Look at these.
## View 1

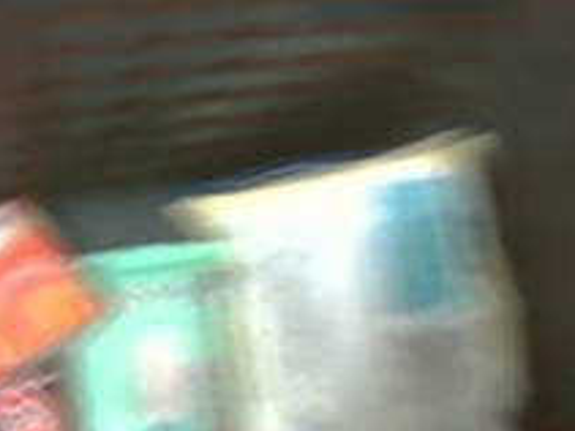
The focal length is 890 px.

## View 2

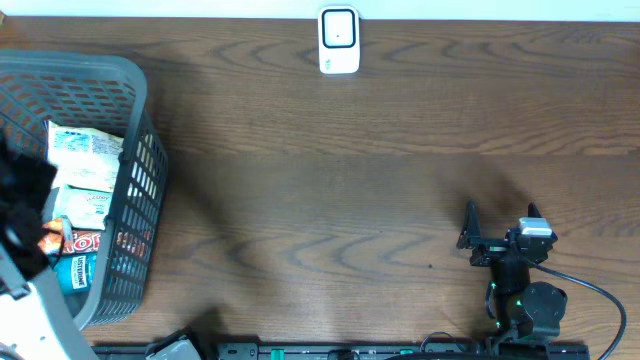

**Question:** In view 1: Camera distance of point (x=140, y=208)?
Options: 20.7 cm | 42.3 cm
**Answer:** 42.3 cm

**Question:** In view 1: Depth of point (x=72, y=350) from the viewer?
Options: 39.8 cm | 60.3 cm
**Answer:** 39.8 cm

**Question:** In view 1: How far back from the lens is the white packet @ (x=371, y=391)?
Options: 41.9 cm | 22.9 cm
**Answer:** 41.9 cm

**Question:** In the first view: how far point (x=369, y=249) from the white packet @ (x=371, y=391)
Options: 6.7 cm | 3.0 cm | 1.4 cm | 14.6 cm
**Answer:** 6.7 cm

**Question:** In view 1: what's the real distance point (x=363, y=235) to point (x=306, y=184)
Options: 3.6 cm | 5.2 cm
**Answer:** 3.6 cm

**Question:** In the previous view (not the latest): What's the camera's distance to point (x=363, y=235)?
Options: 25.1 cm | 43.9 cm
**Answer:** 43.9 cm

